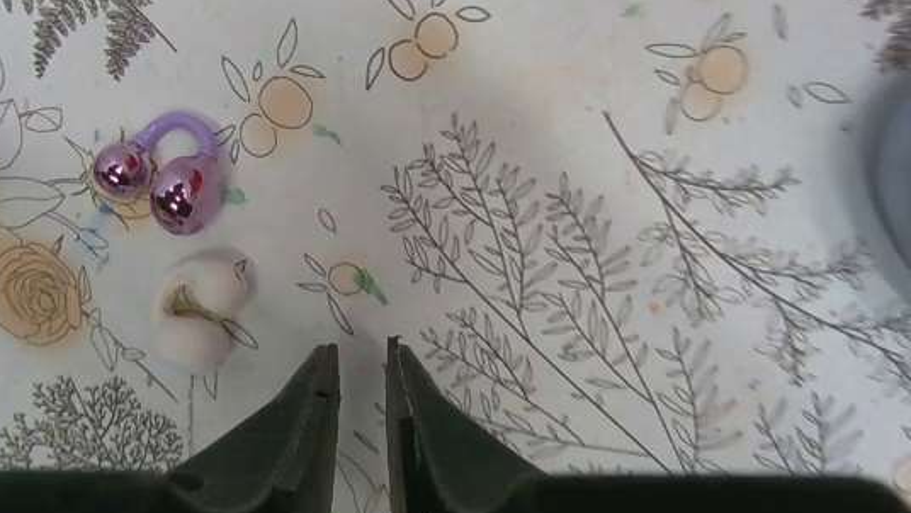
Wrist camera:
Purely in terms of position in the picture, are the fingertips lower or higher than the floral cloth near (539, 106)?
Lower.
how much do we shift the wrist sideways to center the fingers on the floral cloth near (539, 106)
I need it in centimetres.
3.9 cm right.
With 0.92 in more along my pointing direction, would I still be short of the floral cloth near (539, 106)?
Yes.
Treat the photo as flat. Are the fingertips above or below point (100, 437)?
Above.
